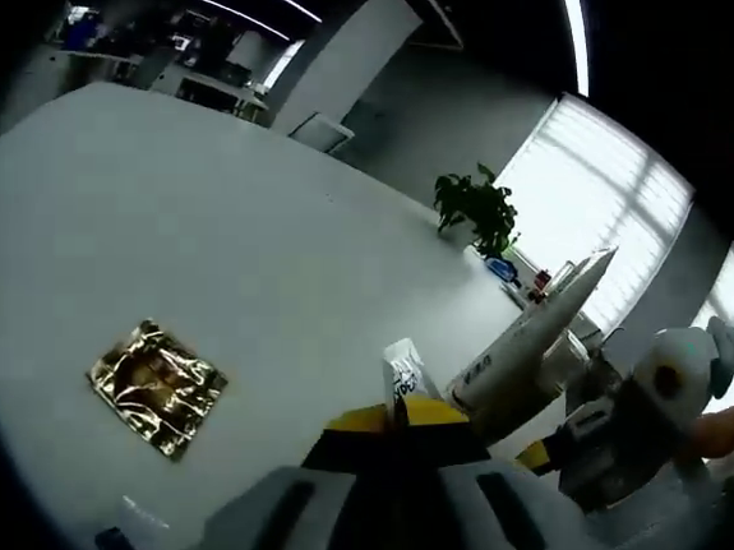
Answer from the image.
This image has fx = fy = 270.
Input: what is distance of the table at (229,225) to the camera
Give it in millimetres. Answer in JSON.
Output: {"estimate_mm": 250}
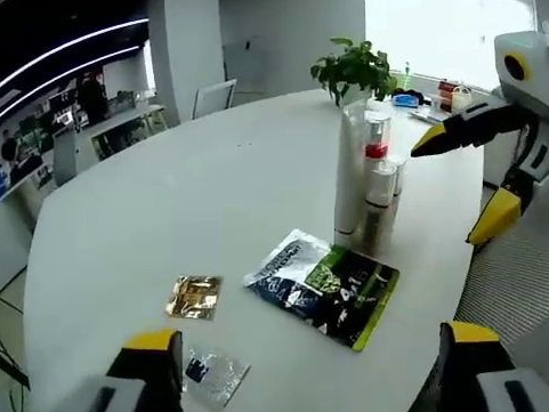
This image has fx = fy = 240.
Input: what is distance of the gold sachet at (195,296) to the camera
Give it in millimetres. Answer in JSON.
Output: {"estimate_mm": 270}
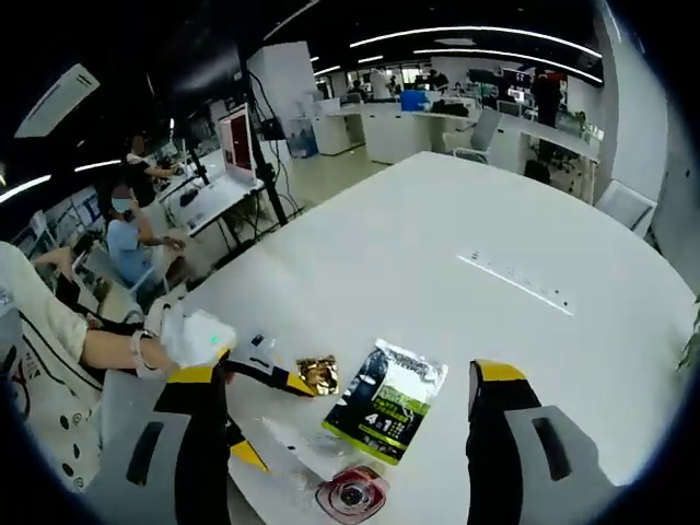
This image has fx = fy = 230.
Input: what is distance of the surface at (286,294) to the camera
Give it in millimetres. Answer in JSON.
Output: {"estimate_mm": 457}
